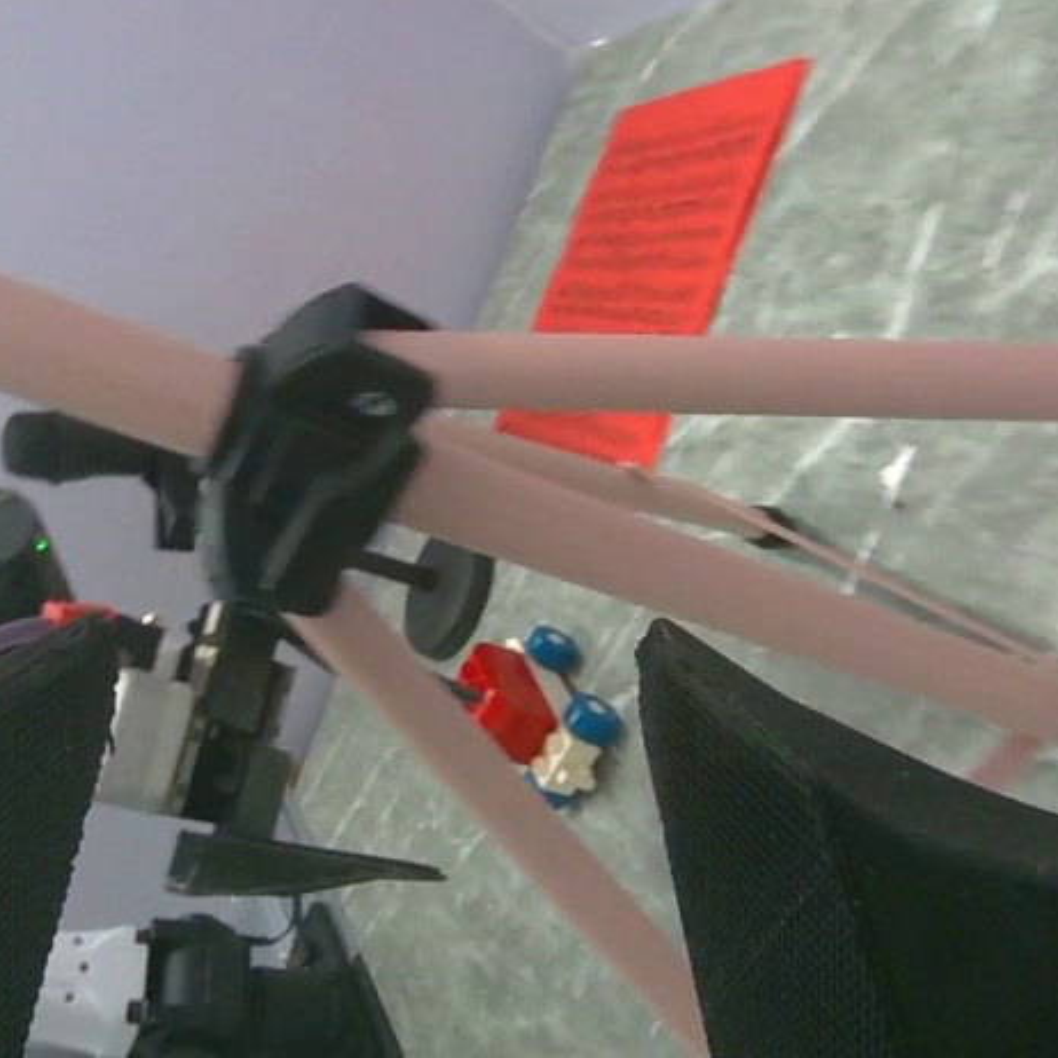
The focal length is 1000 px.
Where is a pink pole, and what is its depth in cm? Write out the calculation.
Position in the image: (933, 381)
Edges: (869, 414), (870, 339)
Size in pixels = sqrt((870 - 869)^2 + (414 - 339)^2) = 75 px
Physical size: about 1.3 cm
Depth = focal length * physical size / size in pixels = 1000 * 1.3 / 75 = 17.3 cm
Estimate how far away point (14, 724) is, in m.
0.108
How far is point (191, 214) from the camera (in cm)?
81.6
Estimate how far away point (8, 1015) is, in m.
0.107
